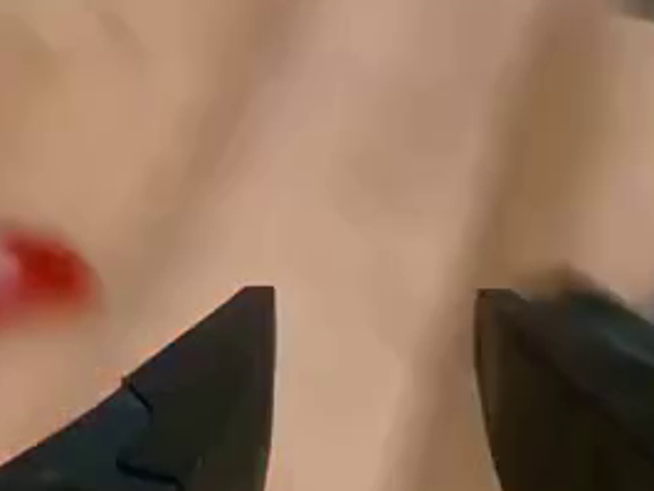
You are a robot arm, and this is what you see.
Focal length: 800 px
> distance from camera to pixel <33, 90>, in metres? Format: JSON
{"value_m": 0.236}
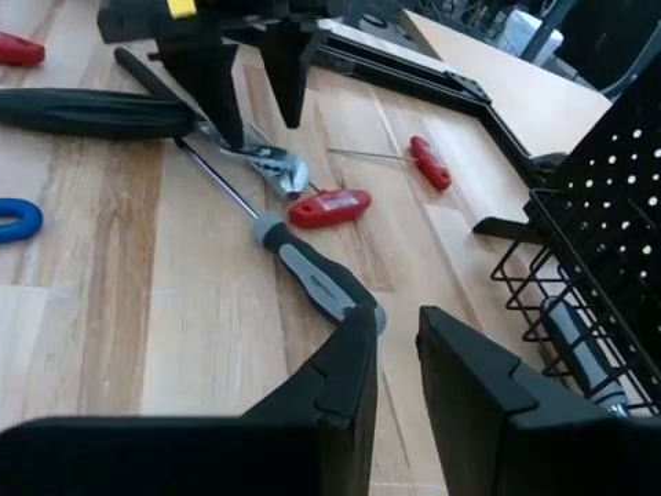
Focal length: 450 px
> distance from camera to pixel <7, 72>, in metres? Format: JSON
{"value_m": 0.313}
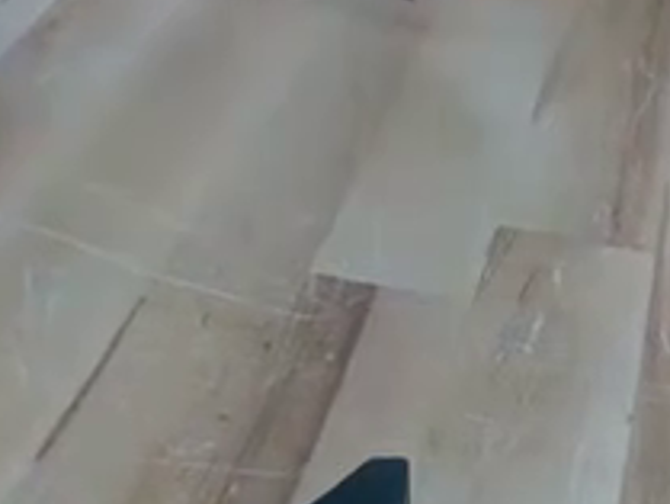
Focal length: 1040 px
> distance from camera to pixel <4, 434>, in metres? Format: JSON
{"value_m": 0.246}
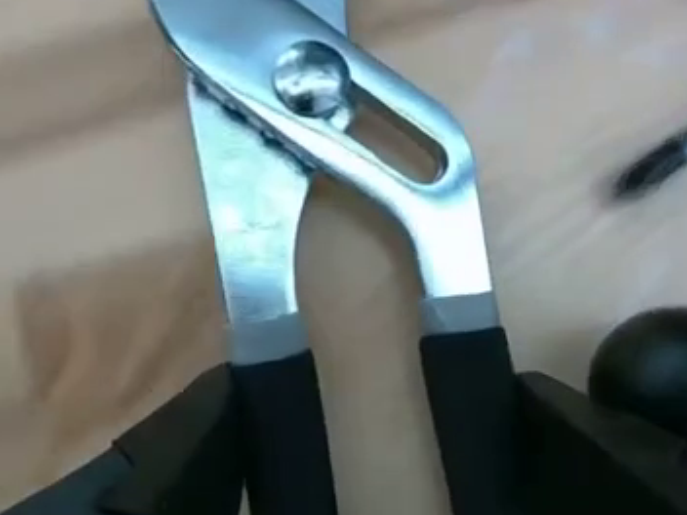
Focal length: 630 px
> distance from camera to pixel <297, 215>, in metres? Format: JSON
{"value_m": 0.108}
